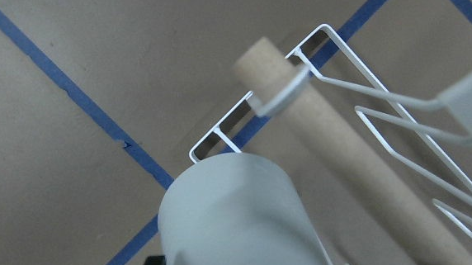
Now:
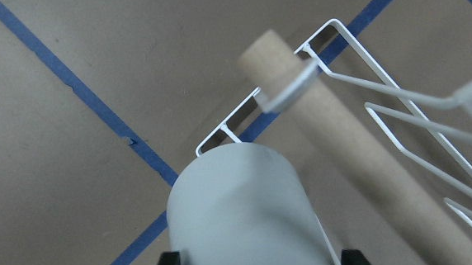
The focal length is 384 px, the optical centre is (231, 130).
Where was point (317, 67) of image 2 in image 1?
[309, 72]
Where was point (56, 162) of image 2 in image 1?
[51, 164]
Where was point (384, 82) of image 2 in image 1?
[373, 86]
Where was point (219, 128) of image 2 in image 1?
[212, 131]
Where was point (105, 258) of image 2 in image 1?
[99, 260]
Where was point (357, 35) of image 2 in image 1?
[347, 39]
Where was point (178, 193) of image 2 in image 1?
[171, 198]
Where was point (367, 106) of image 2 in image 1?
[357, 109]
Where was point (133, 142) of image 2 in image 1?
[127, 145]
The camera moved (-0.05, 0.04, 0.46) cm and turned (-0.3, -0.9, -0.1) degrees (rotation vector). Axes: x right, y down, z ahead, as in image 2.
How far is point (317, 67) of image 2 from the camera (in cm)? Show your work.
In image 1: (309, 72)
Lens distortion: small
Without the rotation = (309, 72) rotated by (0.3, 0.9, 0.1) degrees = (315, 70)
Parallax in y = 70 - 67 = 3 px, too small to triangulate
Depth by eye ≈ 26.5 cm
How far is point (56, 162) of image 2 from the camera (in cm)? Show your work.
In image 1: (51, 164)
Lens distortion: small
Without the rotation = (51, 164) rotated by (0.3, 0.9, 0.1) degrees = (58, 161)
Parallax in x = 58 - 56 = 2 px, too small to triangulate
Depth by eye ≈ 28.3 cm
